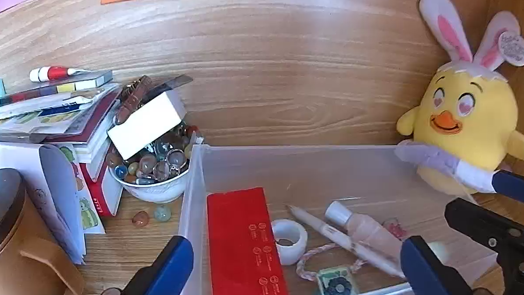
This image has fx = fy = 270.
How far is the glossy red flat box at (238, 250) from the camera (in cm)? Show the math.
True size ≈ 5.4 cm
Edges: (208, 255), (276, 246)
Apparent size = √((276 − 208)² + (255 − 246)²) = 69 px
Distance = focal length × true size ÷ apparent size = 270 × 5.4 ÷ 69 = 21.1 cm
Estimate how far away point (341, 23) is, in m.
0.287
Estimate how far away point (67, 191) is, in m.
0.181
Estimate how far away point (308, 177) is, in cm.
27.7
